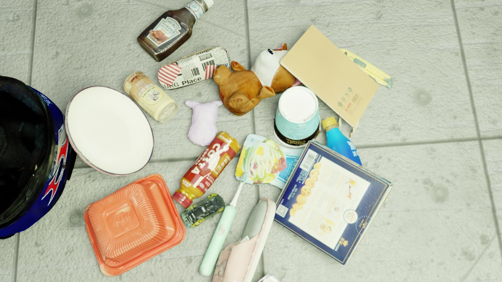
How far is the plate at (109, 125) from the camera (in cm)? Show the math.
Edges: (110, 87), (110, 175)
Physical span ≈ 17.7 cm
Span in pixels = 175 - 87 = 88 px
Focal length ≈ 420 px
Depth = focal length × physical span / span in pixels = 420 × 17.7 / 88 = 84.5 cm
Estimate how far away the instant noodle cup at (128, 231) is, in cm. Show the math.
Edges: (91, 245), (174, 204)
Physical span ≈ 18.6 cm
Span in pixels = √((174 - 91)² + (245 - 204)²) = 93 px
Depth = focal length × physical span / span in pixels = 420 × 18.6 / 93 = 84.0 cm
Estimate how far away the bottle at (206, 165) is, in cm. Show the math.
Edges: (232, 137), (178, 203)
Physical span ≈ 17.8 cm
Span in pixels = √((232 - 178)² + (203 - 137)²) = 85 px
Depth = focal length × physical span / span in pixels = 420 × 17.8 / 85 = 88.0 cm
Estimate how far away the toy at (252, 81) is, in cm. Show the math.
Edges: (222, 103), (295, 77)
Physical span ≈ 16.7 cm
Span in pixels = √((295 - 222)² + (103 - 77)²) = 77 px
Depth = focal length × physical span / span in pixels = 420 × 16.7 / 77 = 91.1 cm
